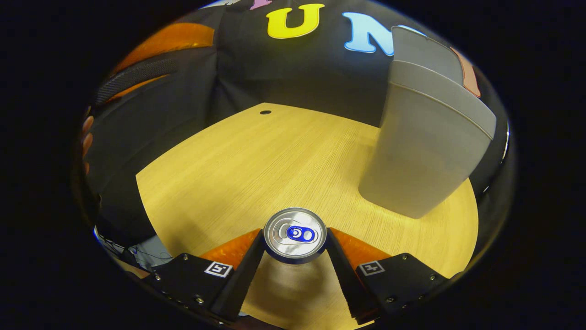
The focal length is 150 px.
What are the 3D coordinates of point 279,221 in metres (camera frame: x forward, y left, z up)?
(0.134, 0.016, -0.058)

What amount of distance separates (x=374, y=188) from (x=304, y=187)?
13.8 cm

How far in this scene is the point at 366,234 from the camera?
21.0 centimetres

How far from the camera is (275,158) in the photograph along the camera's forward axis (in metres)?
0.36

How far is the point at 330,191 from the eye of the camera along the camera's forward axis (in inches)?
11.25

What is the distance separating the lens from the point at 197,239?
7.58 inches

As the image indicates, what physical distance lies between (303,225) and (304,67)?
678mm

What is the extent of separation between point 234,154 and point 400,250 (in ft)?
1.53

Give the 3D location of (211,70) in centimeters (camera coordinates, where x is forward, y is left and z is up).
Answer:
(57.1, 50.1, 67.4)

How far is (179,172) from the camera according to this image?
12.49 inches

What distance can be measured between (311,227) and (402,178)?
17.4cm

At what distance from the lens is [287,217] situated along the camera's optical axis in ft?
0.45

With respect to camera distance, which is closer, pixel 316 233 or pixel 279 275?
pixel 316 233

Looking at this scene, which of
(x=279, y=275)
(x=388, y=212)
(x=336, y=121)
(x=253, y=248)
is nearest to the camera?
(x=253, y=248)

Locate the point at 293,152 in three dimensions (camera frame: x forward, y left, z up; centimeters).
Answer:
(37.8, 0.4, 4.9)

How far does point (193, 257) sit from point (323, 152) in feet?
1.21

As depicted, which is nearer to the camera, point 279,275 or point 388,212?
point 279,275

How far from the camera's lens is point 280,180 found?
12.05 inches

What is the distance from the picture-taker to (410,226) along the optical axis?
207mm

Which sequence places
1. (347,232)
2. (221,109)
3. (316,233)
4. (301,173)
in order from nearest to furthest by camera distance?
(316,233) → (347,232) → (301,173) → (221,109)

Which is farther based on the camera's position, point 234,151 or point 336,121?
point 336,121

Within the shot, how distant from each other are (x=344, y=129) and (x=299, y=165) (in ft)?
0.90

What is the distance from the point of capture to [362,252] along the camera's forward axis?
0.09m
